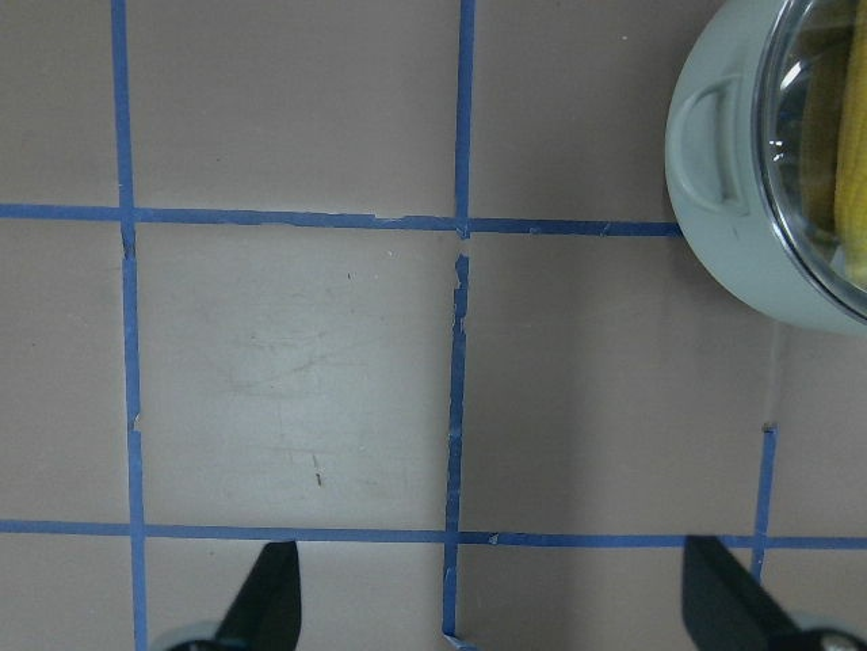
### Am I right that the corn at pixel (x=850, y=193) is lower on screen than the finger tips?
No.

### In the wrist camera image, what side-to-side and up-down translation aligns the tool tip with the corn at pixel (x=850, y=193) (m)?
0.234 meters to the right; 0.113 meters up.

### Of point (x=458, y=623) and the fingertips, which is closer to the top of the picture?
The fingertips.

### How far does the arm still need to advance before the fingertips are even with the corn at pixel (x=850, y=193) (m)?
0.232 meters.

